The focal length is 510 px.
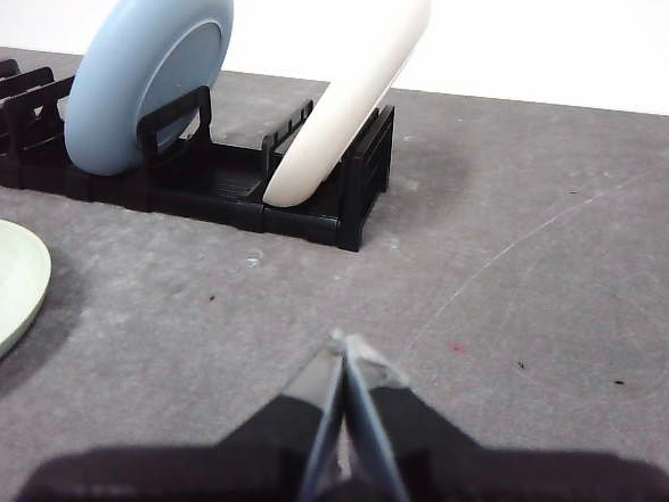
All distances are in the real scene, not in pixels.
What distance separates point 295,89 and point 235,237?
0.397m

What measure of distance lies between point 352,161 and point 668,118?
1.750 ft

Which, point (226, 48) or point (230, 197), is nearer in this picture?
point (230, 197)

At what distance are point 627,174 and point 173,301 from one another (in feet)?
1.471

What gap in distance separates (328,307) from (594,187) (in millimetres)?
311

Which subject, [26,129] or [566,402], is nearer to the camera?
[566,402]

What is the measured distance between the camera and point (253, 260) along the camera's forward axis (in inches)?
14.76

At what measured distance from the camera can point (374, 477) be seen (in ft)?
0.292

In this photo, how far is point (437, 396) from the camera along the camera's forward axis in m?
0.273

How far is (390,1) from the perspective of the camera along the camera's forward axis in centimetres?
29.5

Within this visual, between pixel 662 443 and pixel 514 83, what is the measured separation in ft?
1.869

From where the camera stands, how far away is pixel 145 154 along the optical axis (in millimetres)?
406

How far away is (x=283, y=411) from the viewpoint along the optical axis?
3.53 inches

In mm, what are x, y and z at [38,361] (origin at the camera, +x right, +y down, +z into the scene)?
(-163, 61, 289)

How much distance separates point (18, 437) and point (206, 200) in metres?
0.212

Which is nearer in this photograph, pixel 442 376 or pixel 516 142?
pixel 442 376

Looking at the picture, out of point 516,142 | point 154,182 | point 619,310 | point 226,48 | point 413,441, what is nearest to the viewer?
point 413,441

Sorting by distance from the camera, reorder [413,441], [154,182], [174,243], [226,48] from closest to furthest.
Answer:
[413,441] → [174,243] → [154,182] → [226,48]

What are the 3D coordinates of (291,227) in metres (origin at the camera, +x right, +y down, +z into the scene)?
(-0.034, -0.019, 0.398)

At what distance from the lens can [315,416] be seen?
0.088 m

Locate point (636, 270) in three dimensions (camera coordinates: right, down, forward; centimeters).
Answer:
(22.1, 1.4, 37.3)

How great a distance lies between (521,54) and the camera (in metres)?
0.688

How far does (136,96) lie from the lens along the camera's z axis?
1.191 ft
